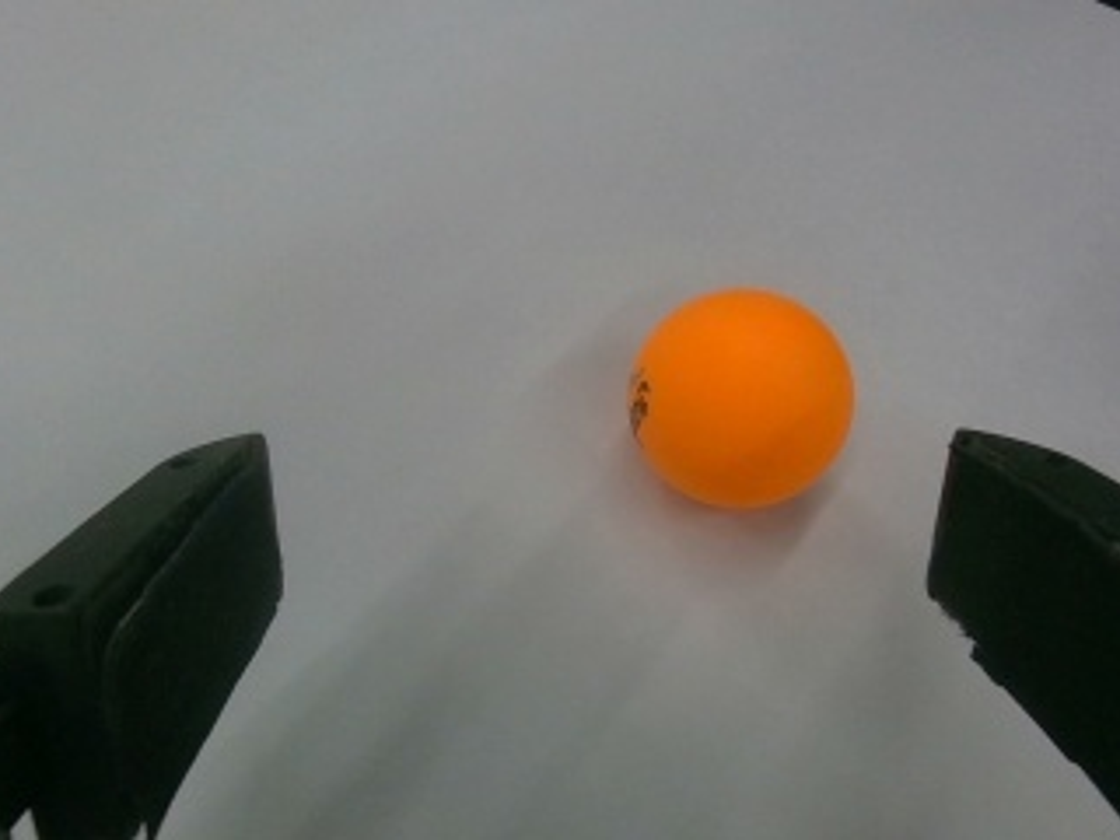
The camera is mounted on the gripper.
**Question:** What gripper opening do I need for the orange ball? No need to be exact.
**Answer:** Approx. 0.04 m

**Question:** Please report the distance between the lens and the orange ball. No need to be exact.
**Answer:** Approx. 0.12 m

